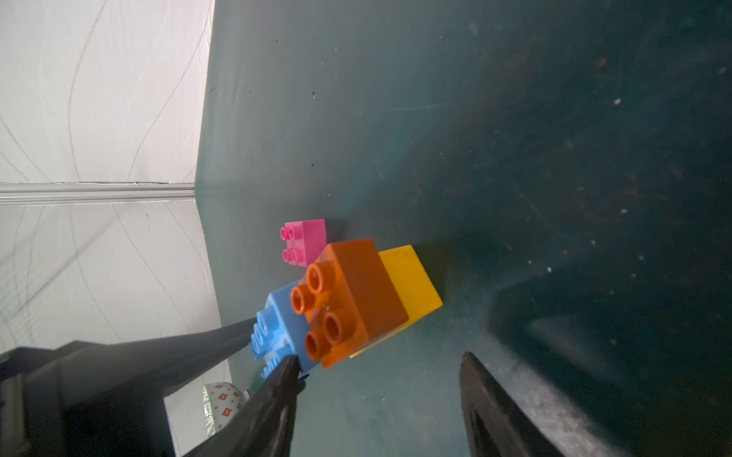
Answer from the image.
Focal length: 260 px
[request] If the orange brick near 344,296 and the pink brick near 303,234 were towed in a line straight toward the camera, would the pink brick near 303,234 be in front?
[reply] No
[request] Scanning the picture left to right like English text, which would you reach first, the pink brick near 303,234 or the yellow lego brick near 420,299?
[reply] The pink brick
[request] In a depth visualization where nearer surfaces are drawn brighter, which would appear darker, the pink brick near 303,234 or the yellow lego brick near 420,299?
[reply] The pink brick
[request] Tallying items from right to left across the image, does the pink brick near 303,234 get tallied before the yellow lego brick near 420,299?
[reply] No
